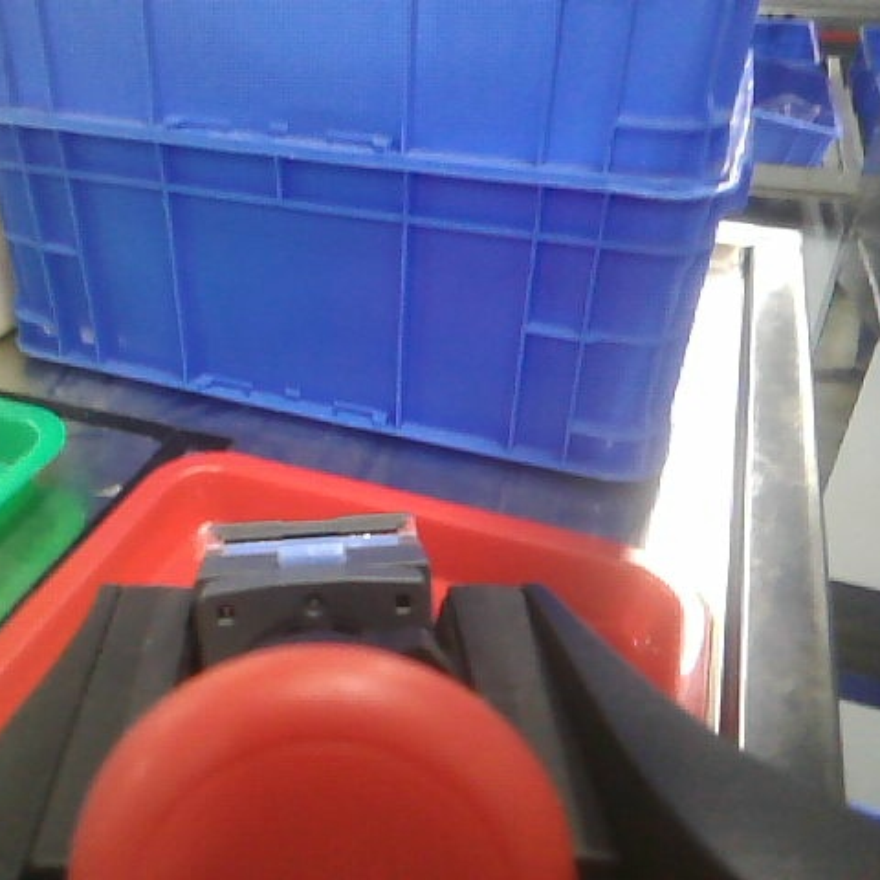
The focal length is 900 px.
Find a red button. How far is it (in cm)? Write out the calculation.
Position in the image: (323, 778)
Opposite edges: (107, 761), (538, 761)
Size in the image = 538 − 107 = 431 px
True size ≈ 3.6 cm
Depth = focal length × true size ÷ size in the image = 900 × 3.6 ÷ 431 = 7.5 cm
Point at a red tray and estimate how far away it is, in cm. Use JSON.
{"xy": [193, 514], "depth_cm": 44.5}
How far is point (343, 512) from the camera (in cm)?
42.4
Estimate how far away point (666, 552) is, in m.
0.432
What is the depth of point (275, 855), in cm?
7.3
